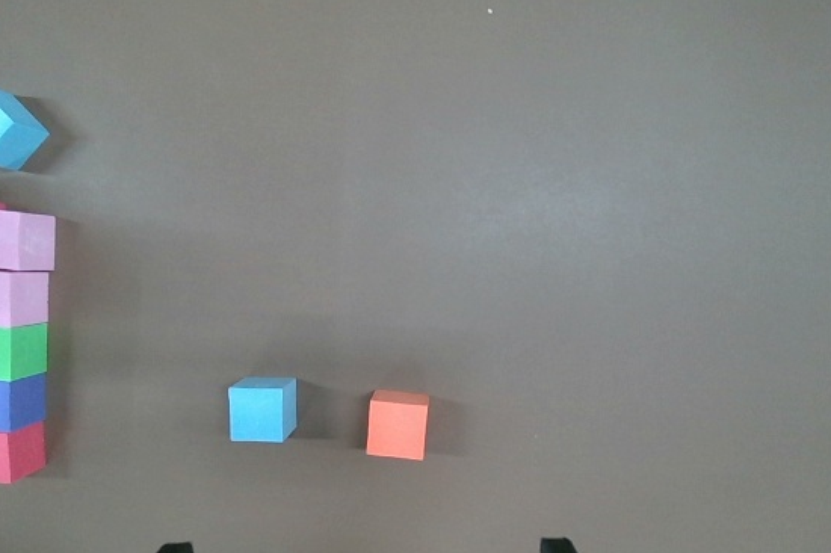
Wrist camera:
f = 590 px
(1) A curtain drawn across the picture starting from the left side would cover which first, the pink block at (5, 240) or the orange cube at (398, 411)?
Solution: the pink block
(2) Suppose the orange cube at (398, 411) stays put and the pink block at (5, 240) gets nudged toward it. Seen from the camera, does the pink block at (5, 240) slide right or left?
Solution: right
